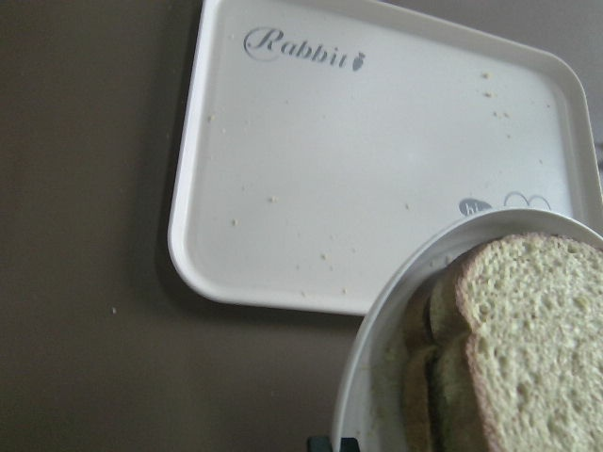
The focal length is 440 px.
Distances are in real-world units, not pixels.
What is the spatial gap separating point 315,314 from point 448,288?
0.11 m

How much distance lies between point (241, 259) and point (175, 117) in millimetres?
97

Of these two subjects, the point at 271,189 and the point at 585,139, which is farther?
the point at 585,139

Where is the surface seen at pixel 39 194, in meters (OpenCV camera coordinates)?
(-0.142, -0.018, 0.236)

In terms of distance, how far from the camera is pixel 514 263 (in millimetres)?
170

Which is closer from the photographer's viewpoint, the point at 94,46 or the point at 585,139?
the point at 94,46

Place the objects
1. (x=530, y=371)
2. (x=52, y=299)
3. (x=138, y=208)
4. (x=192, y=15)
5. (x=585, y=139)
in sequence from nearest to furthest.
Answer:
1. (x=530, y=371)
2. (x=52, y=299)
3. (x=138, y=208)
4. (x=192, y=15)
5. (x=585, y=139)

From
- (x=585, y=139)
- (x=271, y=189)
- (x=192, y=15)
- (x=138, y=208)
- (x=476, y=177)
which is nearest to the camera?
(x=138, y=208)

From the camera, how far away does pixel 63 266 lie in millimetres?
230

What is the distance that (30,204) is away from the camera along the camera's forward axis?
0.766ft

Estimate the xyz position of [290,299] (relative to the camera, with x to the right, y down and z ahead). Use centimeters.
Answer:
(-0.6, 4.0, 24.8)

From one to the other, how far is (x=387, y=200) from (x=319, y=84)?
3.65 inches

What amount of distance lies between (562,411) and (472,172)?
19.9 centimetres

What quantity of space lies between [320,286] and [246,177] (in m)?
0.08

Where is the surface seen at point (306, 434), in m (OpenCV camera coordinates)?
(0.003, 0.112, 0.239)

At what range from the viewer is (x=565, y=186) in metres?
0.34

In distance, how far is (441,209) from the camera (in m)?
0.30

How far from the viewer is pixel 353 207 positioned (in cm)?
28.2

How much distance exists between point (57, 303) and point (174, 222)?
0.07m

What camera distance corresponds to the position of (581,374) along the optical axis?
15.5cm

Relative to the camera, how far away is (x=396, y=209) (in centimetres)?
29.0

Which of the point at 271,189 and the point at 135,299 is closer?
the point at 135,299

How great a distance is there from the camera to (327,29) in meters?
0.32
